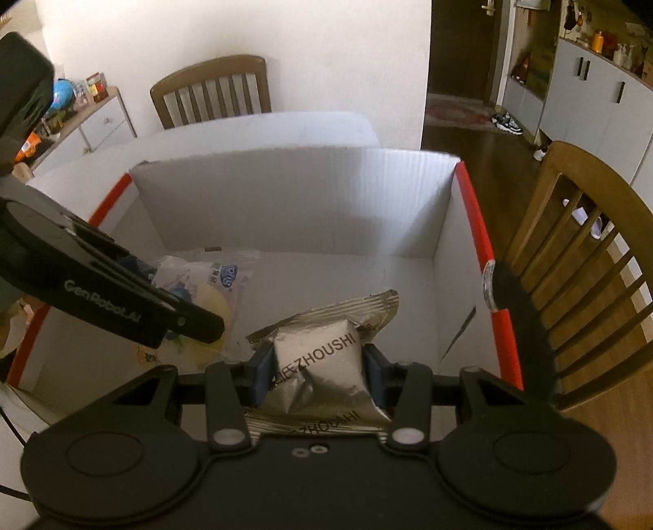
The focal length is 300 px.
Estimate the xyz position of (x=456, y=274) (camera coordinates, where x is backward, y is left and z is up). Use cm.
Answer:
(-18.7, -9.0, 0.2)

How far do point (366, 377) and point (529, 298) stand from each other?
64.4 centimetres

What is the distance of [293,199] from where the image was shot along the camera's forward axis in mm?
237

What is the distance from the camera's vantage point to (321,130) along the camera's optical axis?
0.44m

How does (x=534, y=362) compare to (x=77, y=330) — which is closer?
(x=77, y=330)

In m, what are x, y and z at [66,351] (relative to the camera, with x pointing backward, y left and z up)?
(-0.158, 0.184, -0.054)

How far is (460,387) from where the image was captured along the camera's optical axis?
8.0 cm

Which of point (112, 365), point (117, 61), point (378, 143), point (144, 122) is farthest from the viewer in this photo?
point (144, 122)

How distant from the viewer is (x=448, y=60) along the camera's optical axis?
1.98 meters

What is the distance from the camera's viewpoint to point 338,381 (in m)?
0.12

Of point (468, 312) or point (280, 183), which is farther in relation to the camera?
point (280, 183)

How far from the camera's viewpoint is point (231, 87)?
0.97 metres

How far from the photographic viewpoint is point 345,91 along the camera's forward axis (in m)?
1.02

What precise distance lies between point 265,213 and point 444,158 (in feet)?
0.49

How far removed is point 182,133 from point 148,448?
59.5cm

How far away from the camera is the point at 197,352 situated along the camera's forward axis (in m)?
0.16

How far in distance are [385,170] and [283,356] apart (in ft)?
0.48

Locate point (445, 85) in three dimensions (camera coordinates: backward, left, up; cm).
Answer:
(-219.2, -114.2, 174.9)

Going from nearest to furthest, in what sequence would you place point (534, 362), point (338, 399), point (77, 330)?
point (338, 399)
point (77, 330)
point (534, 362)

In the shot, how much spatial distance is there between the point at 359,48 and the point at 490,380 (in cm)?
117.8

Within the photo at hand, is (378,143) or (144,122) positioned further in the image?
(144,122)

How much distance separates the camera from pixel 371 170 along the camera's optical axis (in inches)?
8.09
